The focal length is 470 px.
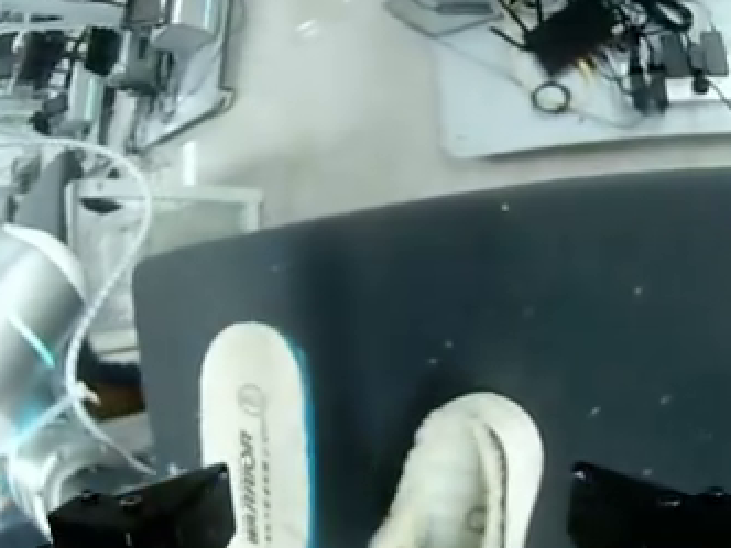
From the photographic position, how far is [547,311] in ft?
0.88

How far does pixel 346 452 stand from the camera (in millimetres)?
383

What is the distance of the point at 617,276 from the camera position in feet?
0.79

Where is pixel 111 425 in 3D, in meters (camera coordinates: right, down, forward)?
(-0.778, 0.439, 1.204)

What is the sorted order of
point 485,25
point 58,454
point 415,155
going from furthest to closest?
point 415,155
point 485,25
point 58,454

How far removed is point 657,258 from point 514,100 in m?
0.81

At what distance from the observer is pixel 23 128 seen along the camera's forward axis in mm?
2948

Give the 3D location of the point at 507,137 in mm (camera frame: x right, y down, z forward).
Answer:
(302, -300, 948)

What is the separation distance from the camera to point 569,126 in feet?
2.81

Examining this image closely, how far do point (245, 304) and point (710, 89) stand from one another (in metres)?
0.86

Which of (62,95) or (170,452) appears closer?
(170,452)

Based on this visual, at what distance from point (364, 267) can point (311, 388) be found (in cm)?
12.5

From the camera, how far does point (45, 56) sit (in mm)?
2543

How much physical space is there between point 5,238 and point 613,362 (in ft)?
1.52

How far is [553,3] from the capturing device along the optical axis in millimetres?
823

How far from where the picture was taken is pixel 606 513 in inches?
2.92

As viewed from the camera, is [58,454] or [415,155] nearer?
[58,454]

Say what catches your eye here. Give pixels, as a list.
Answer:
- knit shoe [452,542]
